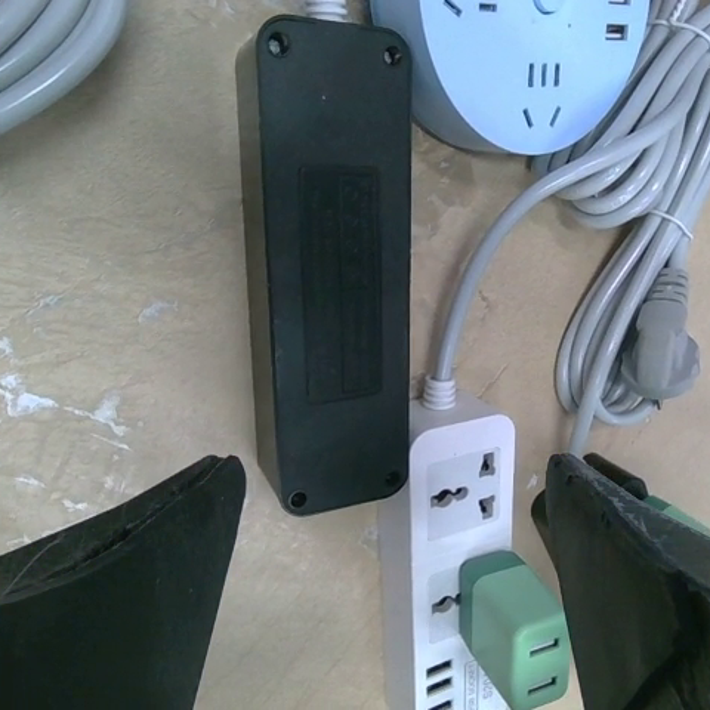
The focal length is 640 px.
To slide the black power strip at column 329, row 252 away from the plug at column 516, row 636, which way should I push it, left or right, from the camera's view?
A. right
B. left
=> B. left
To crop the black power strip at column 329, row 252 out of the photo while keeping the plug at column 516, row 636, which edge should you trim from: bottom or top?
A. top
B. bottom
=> A. top
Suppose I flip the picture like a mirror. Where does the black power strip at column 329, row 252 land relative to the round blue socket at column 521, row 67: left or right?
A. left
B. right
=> B. right
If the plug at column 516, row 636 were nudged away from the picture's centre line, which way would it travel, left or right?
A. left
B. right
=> B. right
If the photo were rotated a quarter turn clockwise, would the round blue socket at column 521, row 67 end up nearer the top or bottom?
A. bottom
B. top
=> A. bottom
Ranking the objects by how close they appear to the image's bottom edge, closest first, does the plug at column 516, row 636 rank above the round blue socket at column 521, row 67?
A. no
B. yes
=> B. yes
